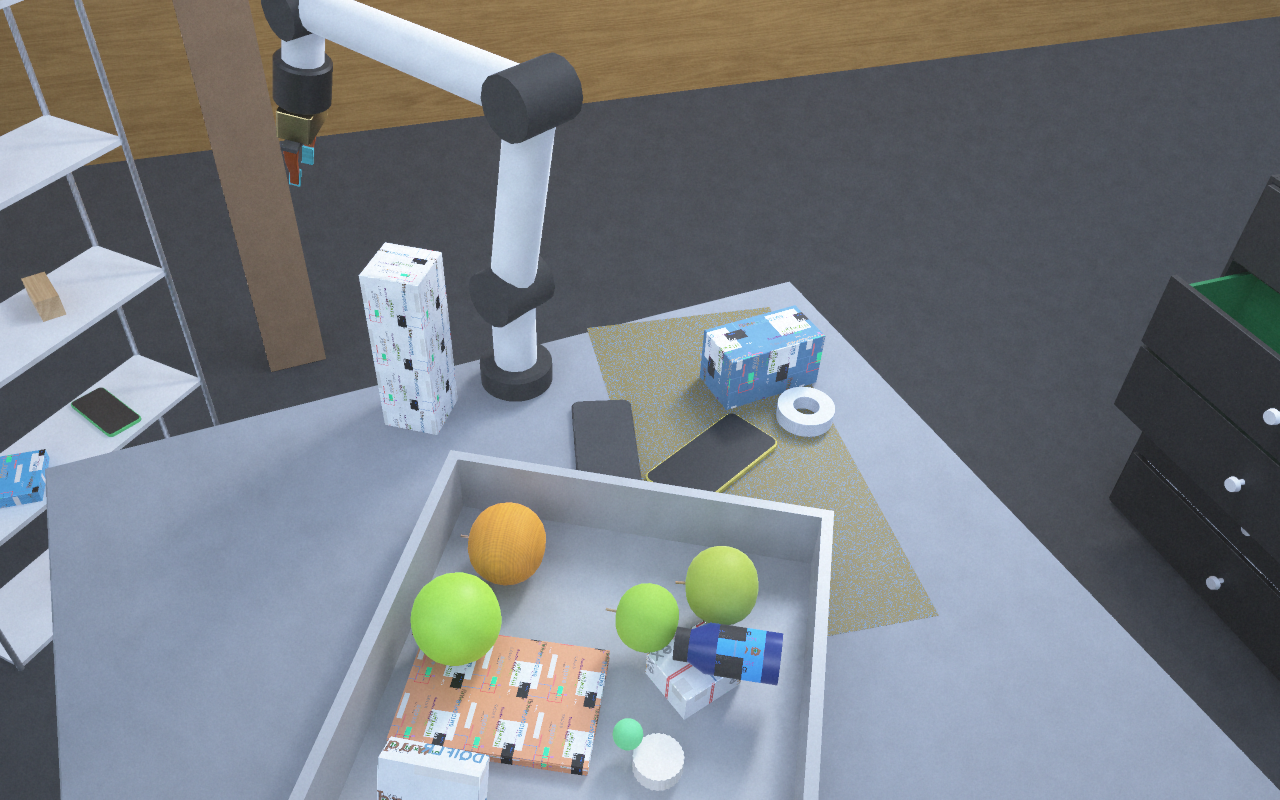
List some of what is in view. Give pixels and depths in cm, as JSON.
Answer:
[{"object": "book", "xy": [509, 704], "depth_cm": 91.5}]

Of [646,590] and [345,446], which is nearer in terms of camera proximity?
[646,590]

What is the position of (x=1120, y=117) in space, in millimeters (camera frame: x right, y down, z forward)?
(1776, -1044, 3769)

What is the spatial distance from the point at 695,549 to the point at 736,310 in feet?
1.42

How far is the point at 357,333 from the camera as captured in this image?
8.695 ft

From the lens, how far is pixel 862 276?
9.620 feet

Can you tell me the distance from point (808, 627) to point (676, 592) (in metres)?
0.14

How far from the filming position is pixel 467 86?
101.4cm

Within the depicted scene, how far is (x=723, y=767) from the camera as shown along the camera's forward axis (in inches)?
35.04

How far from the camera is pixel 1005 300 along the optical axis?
9.415 feet

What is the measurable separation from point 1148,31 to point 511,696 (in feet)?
14.97

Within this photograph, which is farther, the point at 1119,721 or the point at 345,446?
the point at 345,446

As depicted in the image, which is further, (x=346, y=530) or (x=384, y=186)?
(x=384, y=186)

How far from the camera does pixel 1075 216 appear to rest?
10.586 feet

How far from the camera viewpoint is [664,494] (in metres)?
1.04

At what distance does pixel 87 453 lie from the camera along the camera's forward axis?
1.91m

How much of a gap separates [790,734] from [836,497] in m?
0.31

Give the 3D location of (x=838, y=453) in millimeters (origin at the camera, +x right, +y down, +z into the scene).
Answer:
(232, 63, 1193)
